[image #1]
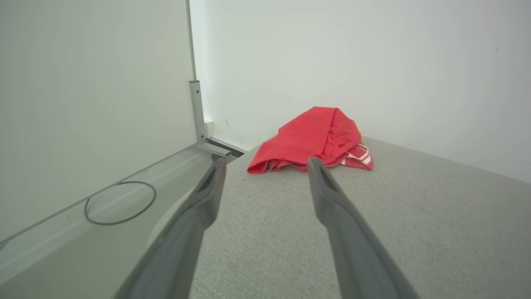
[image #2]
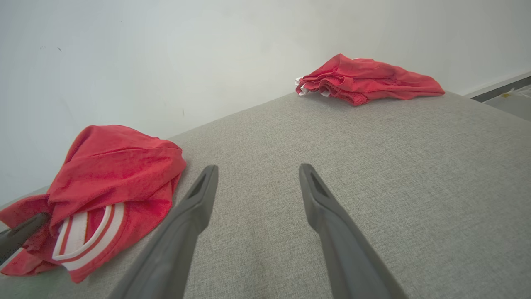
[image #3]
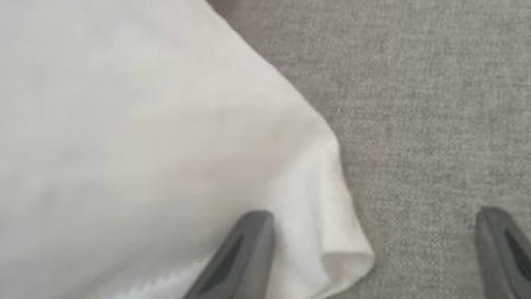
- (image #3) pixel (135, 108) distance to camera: 3.9 inches
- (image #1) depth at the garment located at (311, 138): 15.5 inches
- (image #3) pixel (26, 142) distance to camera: 3.5 inches
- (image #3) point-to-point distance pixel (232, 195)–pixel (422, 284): 1.7 inches
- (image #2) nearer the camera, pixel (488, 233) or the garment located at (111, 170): Pixel (488, 233)
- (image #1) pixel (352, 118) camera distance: 26.8 inches
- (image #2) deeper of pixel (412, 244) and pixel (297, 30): Pixel (297, 30)
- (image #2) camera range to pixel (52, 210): 7.3 inches
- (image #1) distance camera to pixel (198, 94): 36.7 inches
